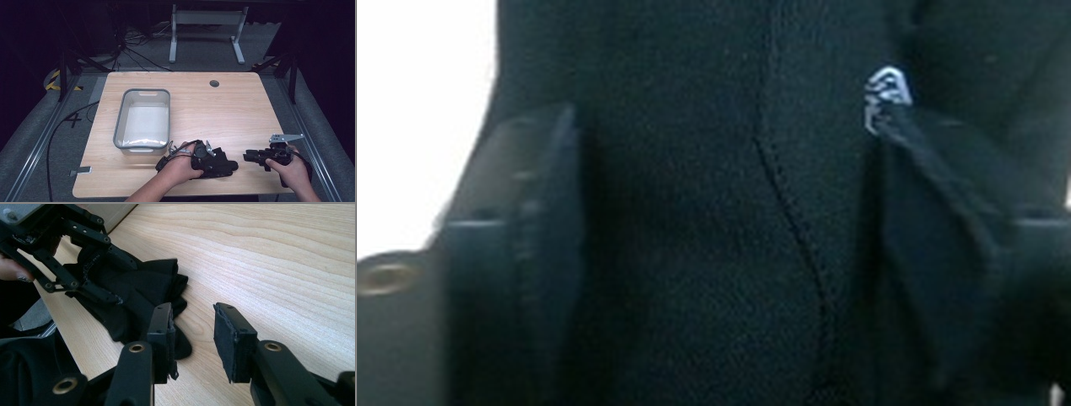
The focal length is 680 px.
Is the gap between the camera and the glove at 714,35 smaller than 20 cm?

Yes

How far is the surface at 757,305 from me, looking through this camera? Answer in cm. Digits only.

9.6

Of the surface at 617,23 and the surface at 433,307, which sits deeper in the scene?

surface at 617,23

Estimate the distance that separates the glove at 714,35 and the surface at 795,251. Answer in cm. Digits only.

3.3

What's the depth to the surface at 795,251? Answer in cm. Digits only.

9.7

Let me know whether the surface at 507,310 is farther from the camera than 10 cm.

No

please estimate depth for the surface at 1054,366
Answer in cm. Digits only.

7.4

